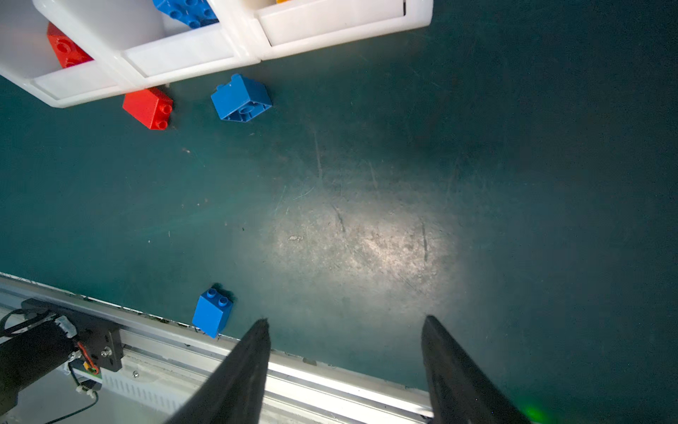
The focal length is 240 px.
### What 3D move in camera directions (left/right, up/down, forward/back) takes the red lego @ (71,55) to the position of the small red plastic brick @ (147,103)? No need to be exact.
right by 0.06 metres, then down by 0.04 metres, then forward by 0.01 metres

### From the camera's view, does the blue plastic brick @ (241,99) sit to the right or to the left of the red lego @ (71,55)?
right

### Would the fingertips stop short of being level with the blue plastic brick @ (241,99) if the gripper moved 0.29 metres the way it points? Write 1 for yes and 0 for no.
0

